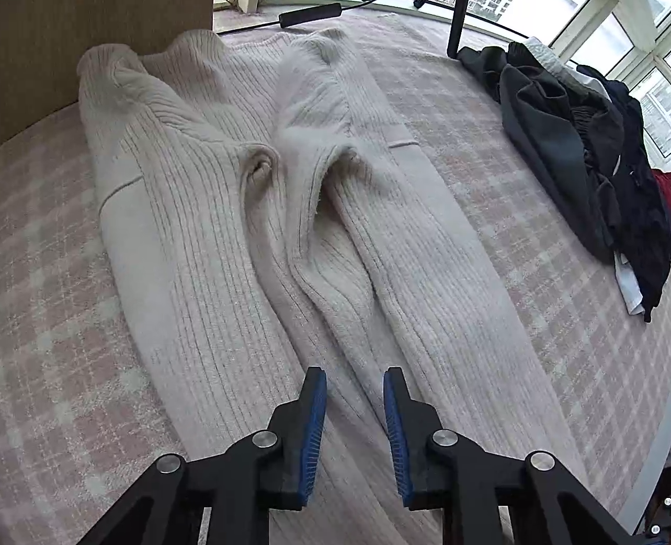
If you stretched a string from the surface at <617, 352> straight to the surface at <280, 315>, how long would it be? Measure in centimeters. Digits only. 30.9
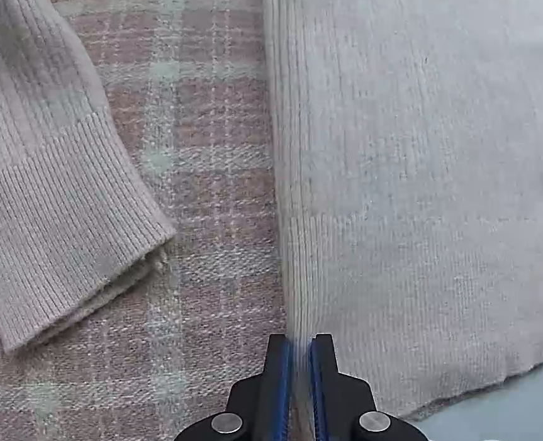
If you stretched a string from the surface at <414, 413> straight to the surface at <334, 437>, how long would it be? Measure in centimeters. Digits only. 9.3
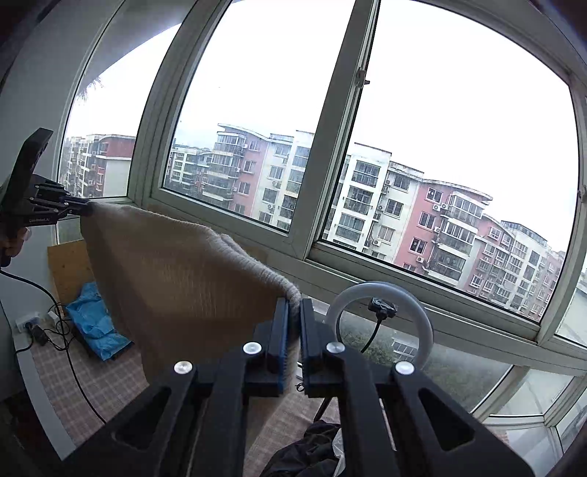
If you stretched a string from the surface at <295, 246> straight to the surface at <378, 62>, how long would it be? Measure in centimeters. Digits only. 64.8
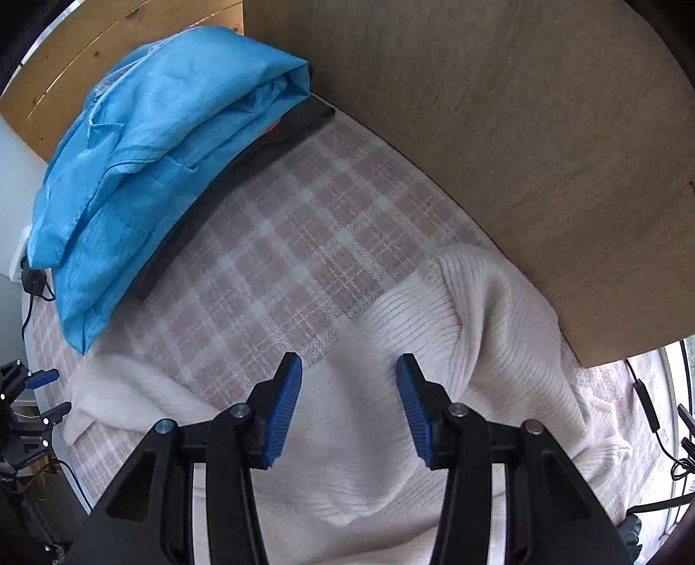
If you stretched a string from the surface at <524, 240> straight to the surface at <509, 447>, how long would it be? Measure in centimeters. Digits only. 13.6
